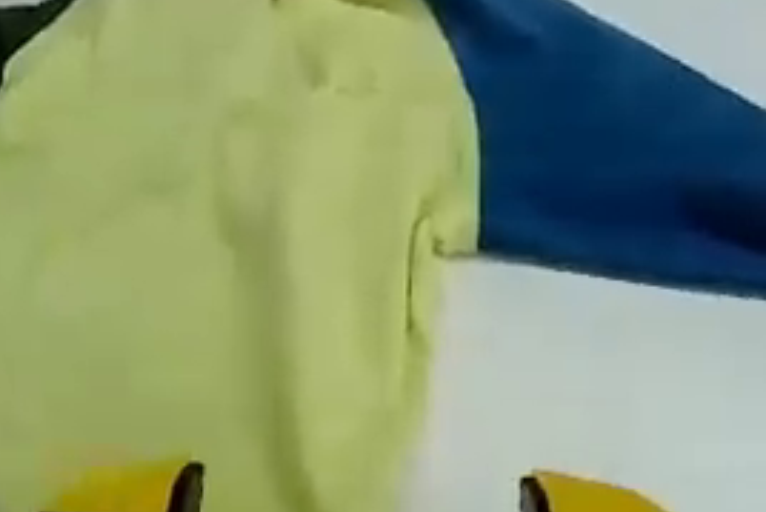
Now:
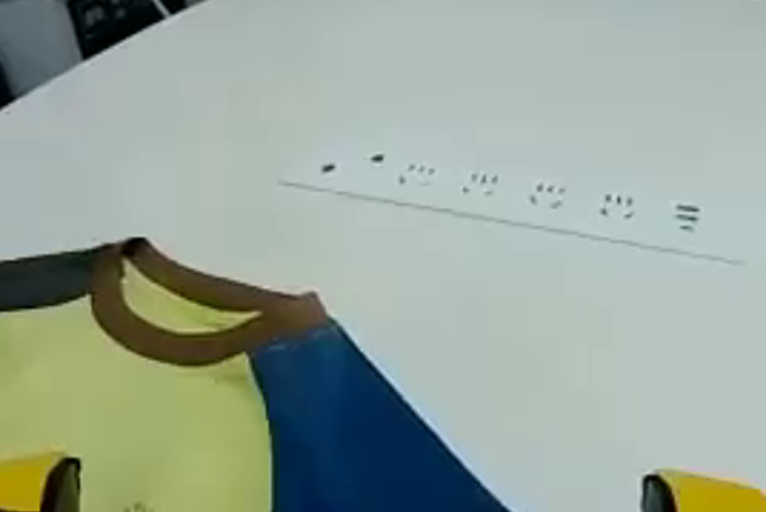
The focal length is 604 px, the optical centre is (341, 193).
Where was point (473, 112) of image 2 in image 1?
out of view
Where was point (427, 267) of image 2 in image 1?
out of view
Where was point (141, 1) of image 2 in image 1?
out of view
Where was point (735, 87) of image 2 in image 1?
out of view
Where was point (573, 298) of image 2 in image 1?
out of view
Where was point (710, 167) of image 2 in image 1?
out of view
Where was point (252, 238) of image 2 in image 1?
out of view
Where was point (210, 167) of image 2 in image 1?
out of view
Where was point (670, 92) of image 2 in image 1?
out of view
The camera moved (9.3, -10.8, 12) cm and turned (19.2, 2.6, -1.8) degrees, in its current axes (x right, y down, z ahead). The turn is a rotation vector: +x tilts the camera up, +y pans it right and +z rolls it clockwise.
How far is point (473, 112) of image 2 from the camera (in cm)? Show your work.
Same point in image 1: out of view, so can't triangulate
Depth by eye ≈ 44.4 cm
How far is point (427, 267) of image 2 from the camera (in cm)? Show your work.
Same point in image 1: out of view, so can't triangulate
Depth by eye ≈ 30.3 cm
